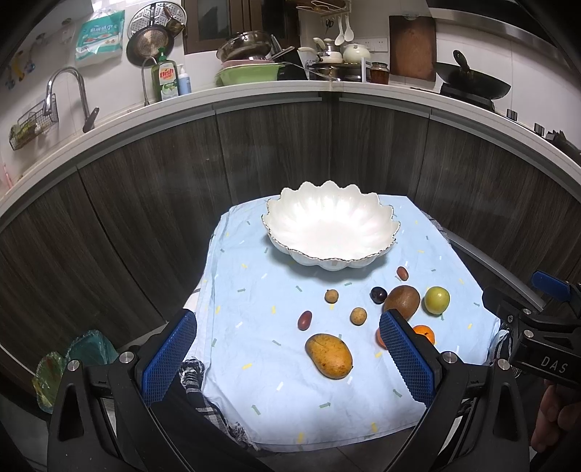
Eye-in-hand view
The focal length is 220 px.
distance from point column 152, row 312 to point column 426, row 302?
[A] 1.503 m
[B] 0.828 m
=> B
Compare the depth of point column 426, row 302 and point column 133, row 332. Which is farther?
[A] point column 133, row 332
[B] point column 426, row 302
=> A
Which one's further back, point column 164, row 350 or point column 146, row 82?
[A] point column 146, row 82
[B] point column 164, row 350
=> A
